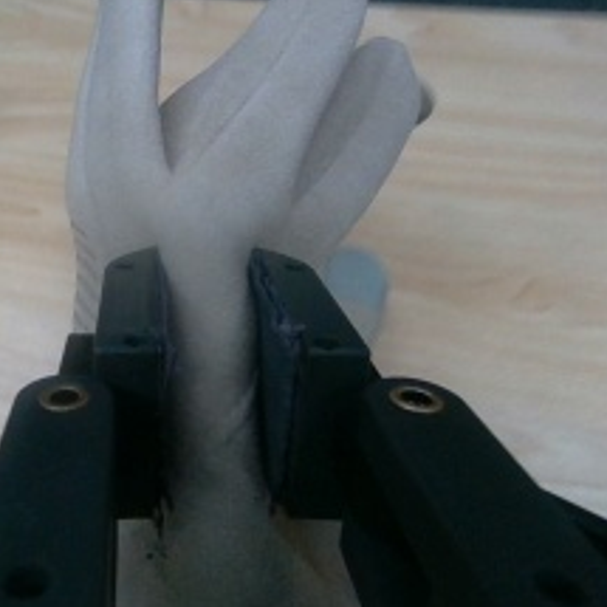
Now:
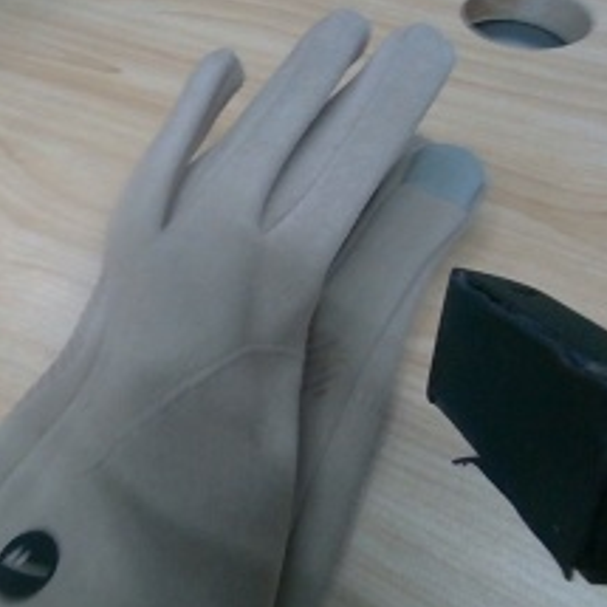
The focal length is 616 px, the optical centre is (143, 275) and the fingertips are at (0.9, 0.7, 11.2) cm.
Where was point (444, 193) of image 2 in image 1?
[358, 298]
